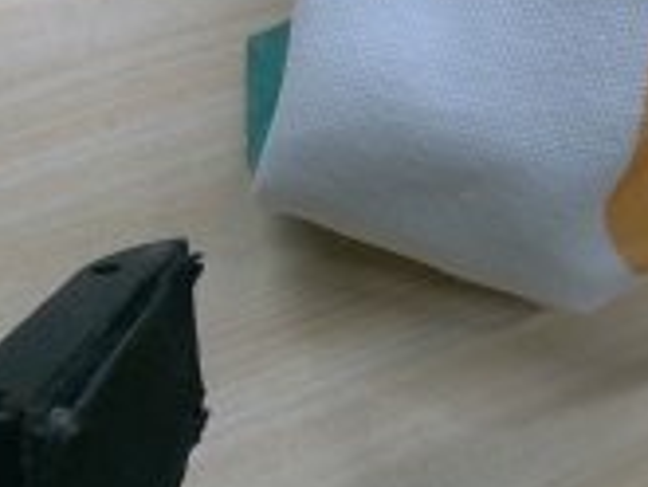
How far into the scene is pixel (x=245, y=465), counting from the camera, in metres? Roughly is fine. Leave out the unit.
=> 0.15
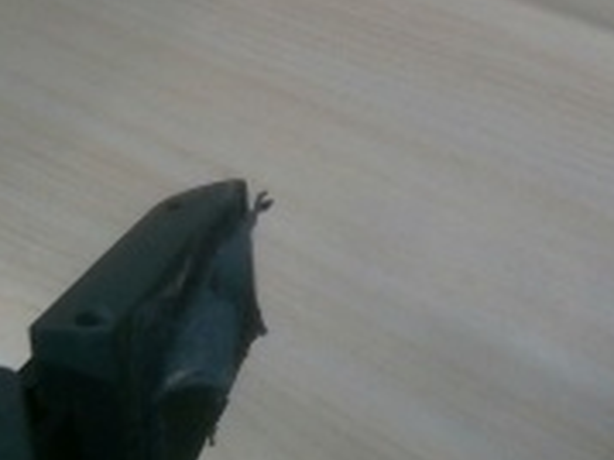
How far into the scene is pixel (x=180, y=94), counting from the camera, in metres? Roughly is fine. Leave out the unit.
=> 0.17
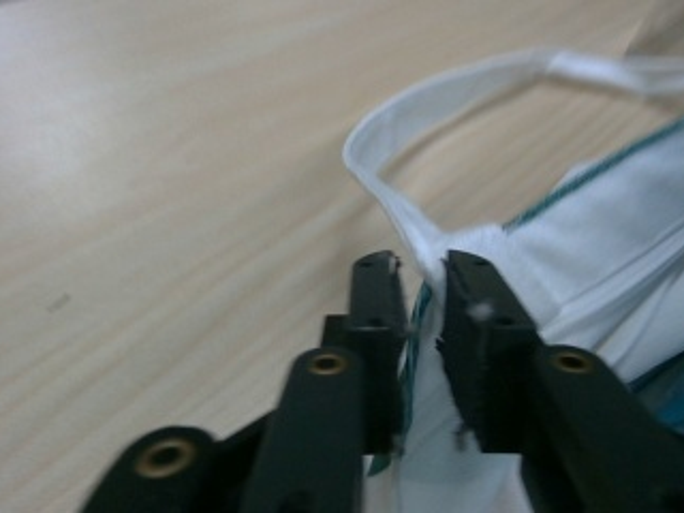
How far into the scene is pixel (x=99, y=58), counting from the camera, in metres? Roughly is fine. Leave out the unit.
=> 0.26
